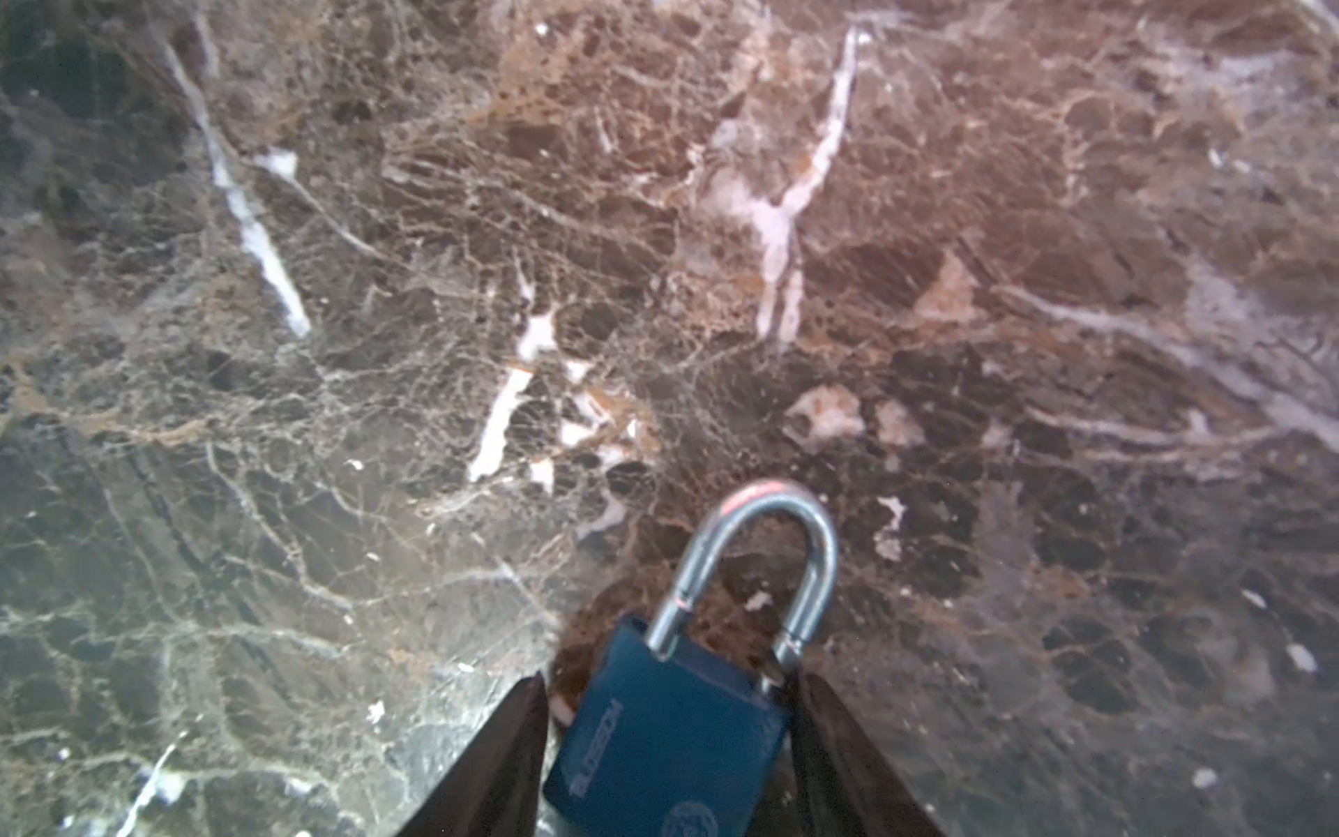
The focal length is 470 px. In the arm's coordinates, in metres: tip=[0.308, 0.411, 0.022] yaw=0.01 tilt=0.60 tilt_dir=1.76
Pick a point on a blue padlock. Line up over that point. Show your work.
Blue padlock: at (667, 738)
Where the gripper would land: (659, 702)
Offset right in the image ~ 0.003 m
Offset up in the image ~ -0.003 m
Image right, in the arm's axes = (cos(yaw), sin(yaw)) = (cos(0.01), sin(0.01)) = (1.000, 0.010)
Image up, in the arm's axes = (-sin(yaw), cos(yaw)) = (-0.010, 1.000)
Move = offset right * image right + offset up * image up = 0.003 * (1.000, 0.010) + (-0.003) * (-0.010, 1.000) = (0.003, -0.003) m
Target = tip + move = (0.308, 0.411) + (0.003, -0.003) = (0.311, 0.408) m
Distance to move = sqrt(0.003**2 + (-0.003)**2) = 0.004 m
Already lined up (within 0.02 m)? 0.004 < 0.02, so yes
